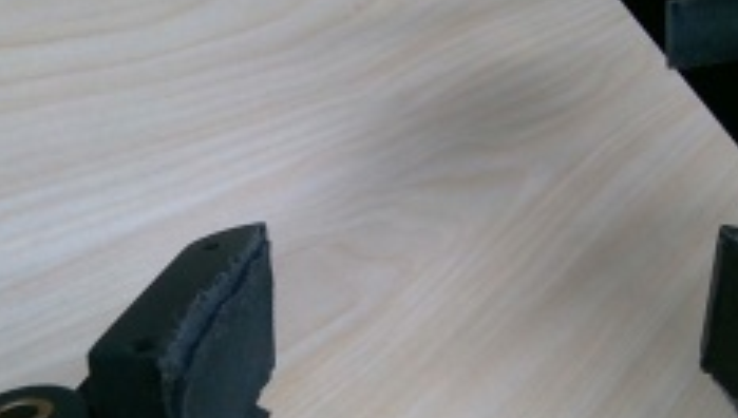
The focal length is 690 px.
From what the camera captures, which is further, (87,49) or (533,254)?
(533,254)

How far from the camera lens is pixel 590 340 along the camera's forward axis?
0.994 feet

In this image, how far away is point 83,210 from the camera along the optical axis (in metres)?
0.229

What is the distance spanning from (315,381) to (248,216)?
0.065 meters

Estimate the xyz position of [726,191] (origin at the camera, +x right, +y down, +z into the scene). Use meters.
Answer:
(0.231, -0.011, 0.423)

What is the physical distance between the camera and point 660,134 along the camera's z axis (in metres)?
0.420

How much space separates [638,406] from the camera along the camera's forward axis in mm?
295

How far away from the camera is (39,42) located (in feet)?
0.827

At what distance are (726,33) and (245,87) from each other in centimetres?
18.2

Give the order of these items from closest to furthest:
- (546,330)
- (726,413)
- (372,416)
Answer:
(372,416) → (546,330) → (726,413)

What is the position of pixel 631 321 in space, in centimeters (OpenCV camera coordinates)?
(12.8, 5.5, 32.2)

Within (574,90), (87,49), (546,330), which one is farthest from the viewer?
(574,90)

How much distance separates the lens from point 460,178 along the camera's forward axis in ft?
1.037

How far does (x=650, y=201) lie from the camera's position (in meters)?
0.379

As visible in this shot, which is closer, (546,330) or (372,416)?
(372,416)

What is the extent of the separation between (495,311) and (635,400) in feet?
0.260

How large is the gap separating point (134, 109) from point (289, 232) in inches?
2.78

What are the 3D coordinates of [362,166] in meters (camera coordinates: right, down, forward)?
(-0.002, -0.018, 0.292)

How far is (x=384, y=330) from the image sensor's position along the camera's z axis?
10.10 inches

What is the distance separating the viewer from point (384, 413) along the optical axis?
9.45 inches

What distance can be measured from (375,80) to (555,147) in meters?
0.108

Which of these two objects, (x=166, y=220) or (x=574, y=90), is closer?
(x=166, y=220)

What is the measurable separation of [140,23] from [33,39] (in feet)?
0.132
